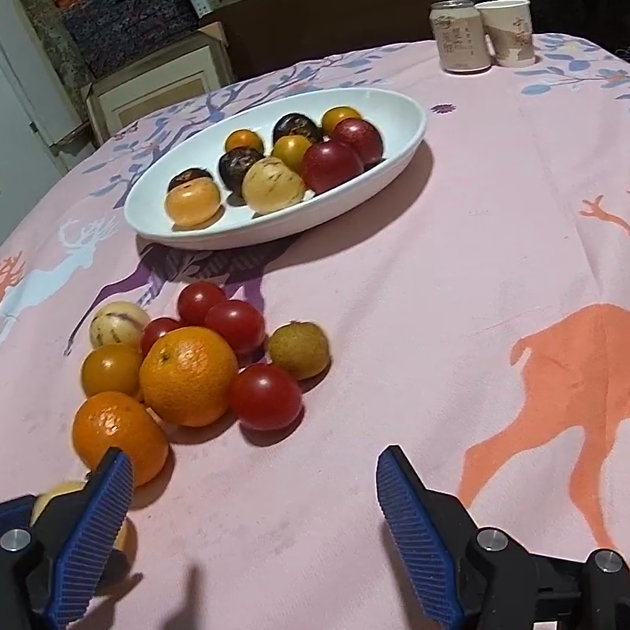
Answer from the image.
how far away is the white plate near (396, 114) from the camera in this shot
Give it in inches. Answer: I'd estimate 12.5in.
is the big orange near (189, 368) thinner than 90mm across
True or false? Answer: True.
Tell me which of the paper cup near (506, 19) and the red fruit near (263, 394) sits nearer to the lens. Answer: The red fruit is closer to the camera.
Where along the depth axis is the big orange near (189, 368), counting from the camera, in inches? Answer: Roughly 7.3in from the viewpoint.
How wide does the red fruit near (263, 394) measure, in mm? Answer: Around 31mm across.
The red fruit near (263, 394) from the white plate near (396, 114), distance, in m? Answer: Straight line: 0.281m.
